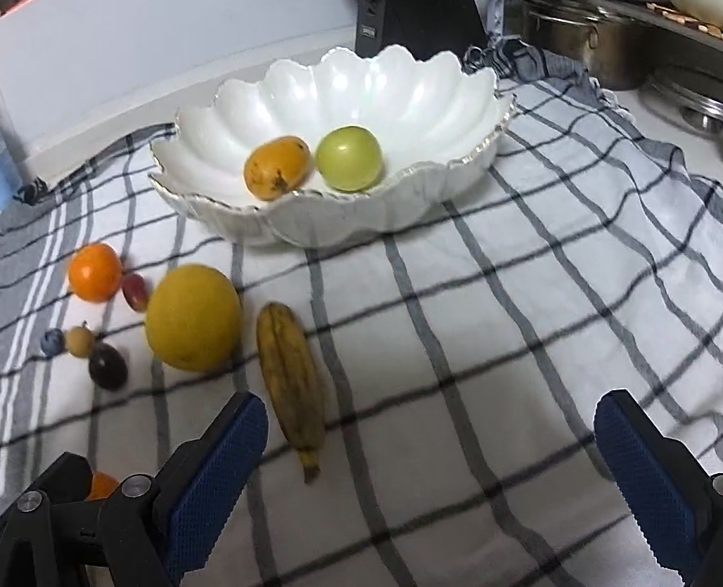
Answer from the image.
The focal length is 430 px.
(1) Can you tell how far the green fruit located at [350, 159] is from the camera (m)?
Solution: 0.298 metres
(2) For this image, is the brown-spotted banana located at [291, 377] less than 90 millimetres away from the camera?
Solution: no
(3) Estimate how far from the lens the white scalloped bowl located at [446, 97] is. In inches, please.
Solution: 14.3 inches
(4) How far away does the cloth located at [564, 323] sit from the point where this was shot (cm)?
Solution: 22.4 centimetres
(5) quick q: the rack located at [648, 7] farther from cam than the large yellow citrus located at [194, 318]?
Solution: yes
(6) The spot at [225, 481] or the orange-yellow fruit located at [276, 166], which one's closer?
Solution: the spot at [225, 481]
